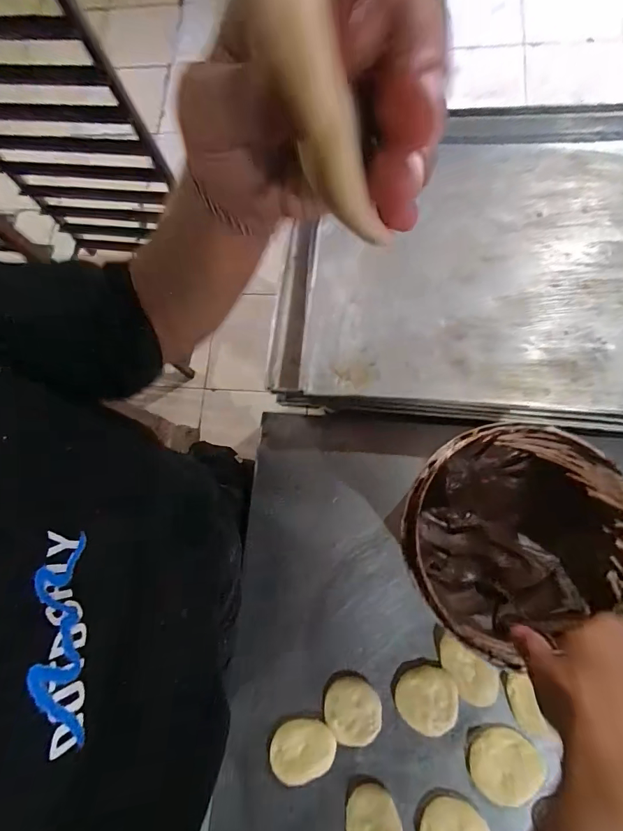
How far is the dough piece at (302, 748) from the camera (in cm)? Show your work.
Edge pixels: (302, 716), (302, 786)
Physical span ≈ 8.6 cm
Span in the image = 786 - 716 = 70 px
Focal length ≈ 400 px
Distance = focal length × physical span / span in the image = 400 × 8.6 / 70 = 49.1 cm
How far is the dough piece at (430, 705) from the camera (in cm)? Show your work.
Edge pixels: (427, 664), (427, 737)
Physical span ≈ 9.1 cm
Span in the image = 737 - 664 = 73 px
Distance = focal length × physical span / span in the image = 400 × 9.1 / 73 = 49.9 cm
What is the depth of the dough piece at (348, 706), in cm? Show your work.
Edge pixels: (351, 673), (351, 747)
Physical span ≈ 9.2 cm
Span in the image = 747 - 673 = 74 px
Distance = focal length × physical span / span in the image = 400 × 9.2 / 74 = 49.7 cm
